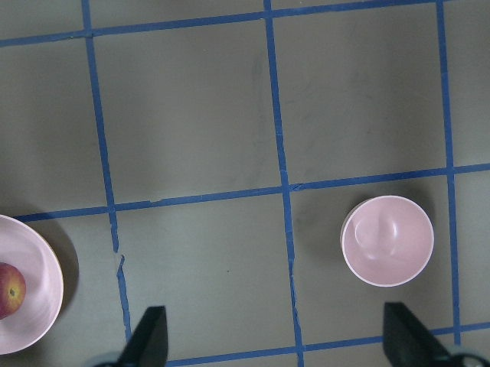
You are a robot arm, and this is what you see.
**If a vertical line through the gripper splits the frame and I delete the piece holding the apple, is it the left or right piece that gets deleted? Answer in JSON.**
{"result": "left"}

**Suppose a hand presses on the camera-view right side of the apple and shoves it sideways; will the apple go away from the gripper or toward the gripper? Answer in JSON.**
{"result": "away from the gripper"}

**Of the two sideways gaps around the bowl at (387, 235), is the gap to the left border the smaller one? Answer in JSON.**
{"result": "no"}

